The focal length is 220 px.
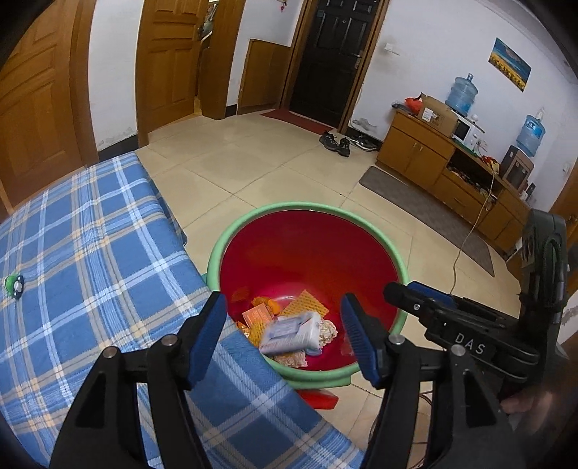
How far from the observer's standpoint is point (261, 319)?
396 millimetres

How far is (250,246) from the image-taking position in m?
0.322

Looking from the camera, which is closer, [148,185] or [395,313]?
[395,313]

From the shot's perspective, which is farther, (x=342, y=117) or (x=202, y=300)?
(x=342, y=117)

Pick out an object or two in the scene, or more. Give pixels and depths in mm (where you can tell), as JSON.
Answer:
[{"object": "table", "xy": [90, 231]}, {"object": "red bin", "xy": [307, 249], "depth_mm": 389}, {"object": "wrapped packet", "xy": [291, 334]}]

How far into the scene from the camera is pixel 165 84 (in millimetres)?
1423

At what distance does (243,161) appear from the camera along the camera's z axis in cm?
144.0

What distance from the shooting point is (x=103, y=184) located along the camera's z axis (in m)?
0.239

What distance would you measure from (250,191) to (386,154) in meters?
1.311

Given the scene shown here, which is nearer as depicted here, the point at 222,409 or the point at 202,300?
the point at 222,409

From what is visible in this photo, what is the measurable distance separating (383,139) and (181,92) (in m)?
2.188

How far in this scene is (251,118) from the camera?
83.19 inches

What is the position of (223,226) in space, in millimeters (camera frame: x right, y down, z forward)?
(-295, -58, 1004)

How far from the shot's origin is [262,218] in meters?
0.307

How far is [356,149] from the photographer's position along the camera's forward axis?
2071 mm

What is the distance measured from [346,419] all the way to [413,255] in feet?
3.115

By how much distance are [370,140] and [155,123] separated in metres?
2.247

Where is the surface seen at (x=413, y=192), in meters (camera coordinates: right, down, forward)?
(1.114, -0.402, 1.693)
